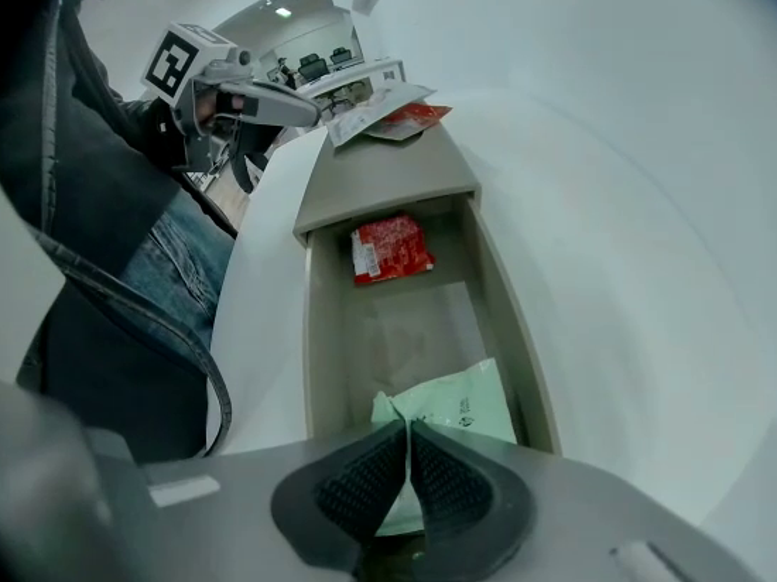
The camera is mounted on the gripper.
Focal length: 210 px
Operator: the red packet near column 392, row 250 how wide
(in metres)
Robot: Best guess: 0.057 m.
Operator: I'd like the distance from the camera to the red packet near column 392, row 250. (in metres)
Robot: Depth: 0.154 m.
